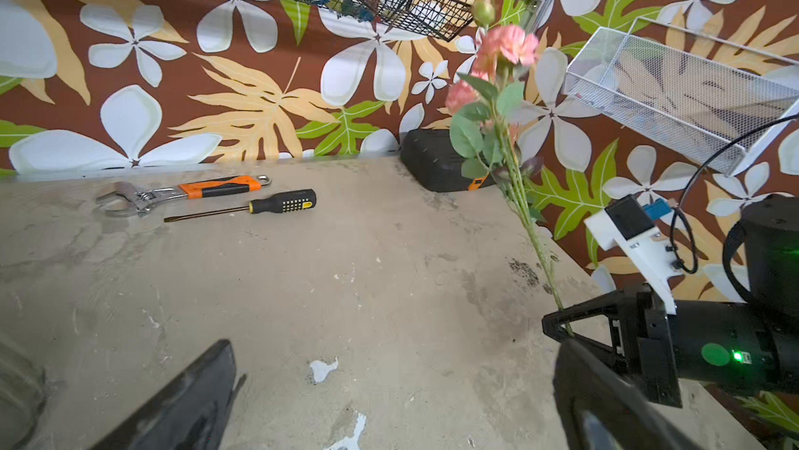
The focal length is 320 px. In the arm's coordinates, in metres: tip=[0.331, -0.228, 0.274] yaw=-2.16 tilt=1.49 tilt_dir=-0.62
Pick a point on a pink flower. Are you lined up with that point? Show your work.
Pink flower: at (508, 42)
Spot straight below the gripper: below the image
Offset right in the image: about 0.091 m
Offset up in the image: about 0.277 m
Image right, in the arm's axes = (cos(yaw), sin(yaw)) = (cos(-2.16), sin(-2.16)) = (-0.556, -0.831)
Image up, in the arm's axes = (-sin(yaw), cos(yaw)) = (0.831, -0.556)
Move = offset right * image right + offset up * image up = 0.091 * (-0.556, -0.831) + 0.277 * (0.831, -0.556) = (0.180, -0.230) m
Goal = tip + move = (0.331, -0.228) + (0.180, -0.230) = (0.511, -0.458) m
Distance to move = sqrt(0.180^2 + (-0.230)^2) = 0.292 m
Lined up (within 0.02 m)? 0.292 >= 0.02, so no
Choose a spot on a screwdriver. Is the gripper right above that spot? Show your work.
Screwdriver: at (290, 200)
Spot straight below the gripper: below the image
Offset right in the image: about -0.084 m
Offset up in the image: about 0.327 m
Image right, in the arm's axes = (cos(yaw), sin(yaw)) = (cos(-2.16), sin(-2.16)) = (-0.556, -0.831)
Image up, in the arm's axes = (-sin(yaw), cos(yaw)) = (0.831, -0.556)
Move = offset right * image right + offset up * image up = -0.084 * (-0.556, -0.831) + 0.327 * (0.831, -0.556) = (0.318, -0.112) m
Goal = tip + move = (0.331, -0.228) + (0.318, -0.112) = (0.649, -0.340) m
Distance to move = sqrt(0.318^2 + (-0.112)^2) = 0.337 m
Lined up (within 0.02 m)? 0.337 >= 0.02, so no
